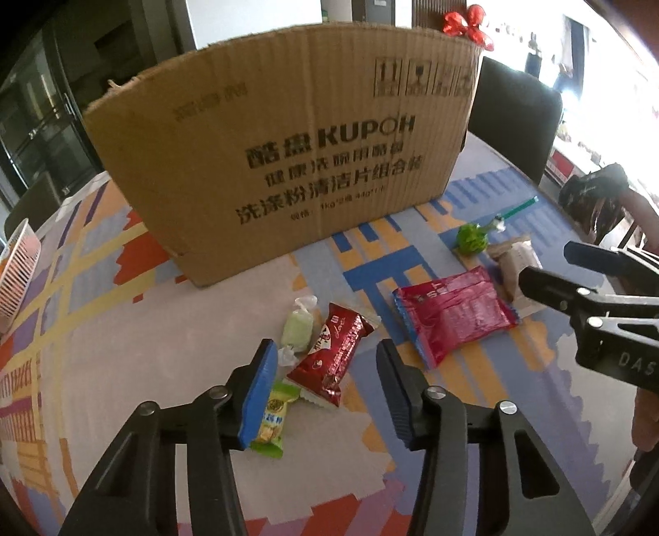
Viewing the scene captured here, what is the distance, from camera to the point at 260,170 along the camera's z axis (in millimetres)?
118

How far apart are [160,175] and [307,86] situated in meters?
0.079

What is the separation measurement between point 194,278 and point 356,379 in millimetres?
126

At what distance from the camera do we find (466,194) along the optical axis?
0.216 m

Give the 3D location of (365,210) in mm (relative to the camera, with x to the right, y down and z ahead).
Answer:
(29, -52, 182)

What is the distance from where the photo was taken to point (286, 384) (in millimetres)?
135

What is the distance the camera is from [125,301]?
0.577 ft

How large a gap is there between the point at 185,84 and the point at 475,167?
29.8 cm

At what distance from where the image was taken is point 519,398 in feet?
0.383

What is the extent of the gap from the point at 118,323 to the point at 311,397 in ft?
0.587

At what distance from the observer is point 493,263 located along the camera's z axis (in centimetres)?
17.2

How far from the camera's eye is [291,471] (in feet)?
0.362

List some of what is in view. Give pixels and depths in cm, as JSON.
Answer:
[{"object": "dark-red wrapped snack", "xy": [333, 352], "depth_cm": 12.9}, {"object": "yellow-green candy", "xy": [270, 424], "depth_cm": 11.4}, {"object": "pale green candy", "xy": [297, 329], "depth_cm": 14.8}]

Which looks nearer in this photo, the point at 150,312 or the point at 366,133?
the point at 366,133

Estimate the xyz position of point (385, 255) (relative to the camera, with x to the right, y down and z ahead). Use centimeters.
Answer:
(4.3, -1.8, 18.2)

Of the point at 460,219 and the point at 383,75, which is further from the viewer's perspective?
the point at 460,219

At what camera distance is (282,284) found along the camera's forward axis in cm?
17.4

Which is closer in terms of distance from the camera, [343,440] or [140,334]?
[343,440]
